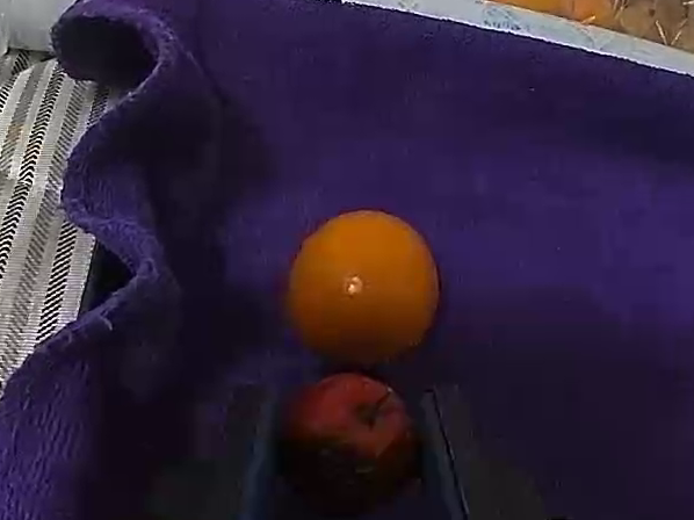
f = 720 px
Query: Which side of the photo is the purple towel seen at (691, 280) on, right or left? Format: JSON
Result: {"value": "right"}
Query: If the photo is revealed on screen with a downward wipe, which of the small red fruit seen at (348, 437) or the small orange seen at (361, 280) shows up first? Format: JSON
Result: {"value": "the small orange"}
